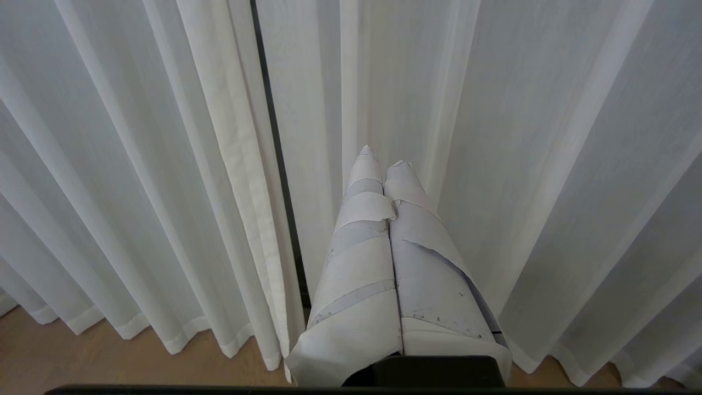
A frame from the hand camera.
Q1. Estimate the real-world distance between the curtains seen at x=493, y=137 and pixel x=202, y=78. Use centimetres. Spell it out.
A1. Fifty-two centimetres.

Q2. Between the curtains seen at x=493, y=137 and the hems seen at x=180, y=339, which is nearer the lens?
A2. The curtains.

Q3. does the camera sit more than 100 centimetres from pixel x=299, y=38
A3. No.

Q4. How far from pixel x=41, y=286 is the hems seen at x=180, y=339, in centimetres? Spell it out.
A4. Forty-four centimetres.

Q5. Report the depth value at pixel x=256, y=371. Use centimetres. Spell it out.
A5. One hundred thirteen centimetres.

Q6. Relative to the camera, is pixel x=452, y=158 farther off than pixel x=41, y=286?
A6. No.

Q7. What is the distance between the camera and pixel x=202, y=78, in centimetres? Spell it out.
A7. Fifty-four centimetres.

